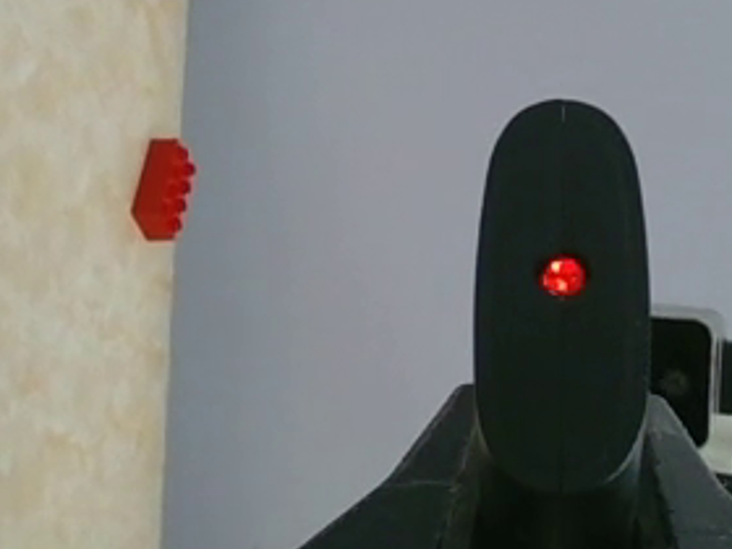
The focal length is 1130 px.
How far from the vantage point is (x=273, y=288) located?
88.6cm

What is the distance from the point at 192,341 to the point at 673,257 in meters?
0.369

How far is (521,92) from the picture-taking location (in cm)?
87.6

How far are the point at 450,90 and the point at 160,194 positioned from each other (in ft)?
0.806

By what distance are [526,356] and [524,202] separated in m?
0.014

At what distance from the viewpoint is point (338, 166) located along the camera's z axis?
0.895 meters

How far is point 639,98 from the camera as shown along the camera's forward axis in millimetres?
855

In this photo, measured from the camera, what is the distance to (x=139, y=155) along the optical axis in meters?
0.786

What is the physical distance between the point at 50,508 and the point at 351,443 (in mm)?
254

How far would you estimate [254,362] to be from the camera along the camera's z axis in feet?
2.878

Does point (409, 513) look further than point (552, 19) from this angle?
No

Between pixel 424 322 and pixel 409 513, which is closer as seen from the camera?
pixel 409 513

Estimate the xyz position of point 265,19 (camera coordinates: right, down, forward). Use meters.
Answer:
(-0.076, -0.204, 0.932)

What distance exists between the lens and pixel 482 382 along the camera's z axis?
0.309 ft

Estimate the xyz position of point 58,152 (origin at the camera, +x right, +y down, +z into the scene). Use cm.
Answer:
(-16.8, -6.8, 67.2)

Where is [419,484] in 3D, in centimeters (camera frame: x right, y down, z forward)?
(0.6, 2.1, 11.1)

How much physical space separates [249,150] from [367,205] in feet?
0.343

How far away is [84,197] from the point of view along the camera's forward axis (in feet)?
2.311

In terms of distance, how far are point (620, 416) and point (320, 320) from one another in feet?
2.570

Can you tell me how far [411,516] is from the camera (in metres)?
0.102
